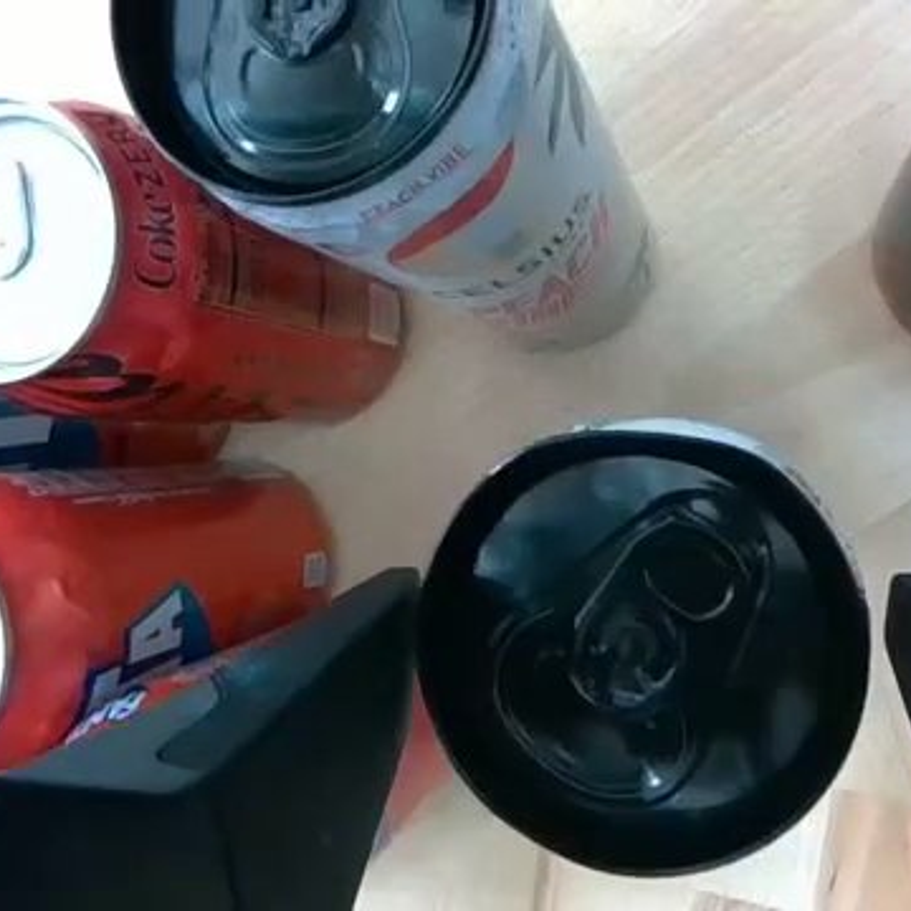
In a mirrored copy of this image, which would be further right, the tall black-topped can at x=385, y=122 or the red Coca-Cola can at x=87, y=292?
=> the red Coca-Cola can
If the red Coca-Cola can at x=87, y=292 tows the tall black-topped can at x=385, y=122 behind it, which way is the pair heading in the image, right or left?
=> left
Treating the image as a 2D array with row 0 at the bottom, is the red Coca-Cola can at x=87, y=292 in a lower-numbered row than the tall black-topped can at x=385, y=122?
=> yes
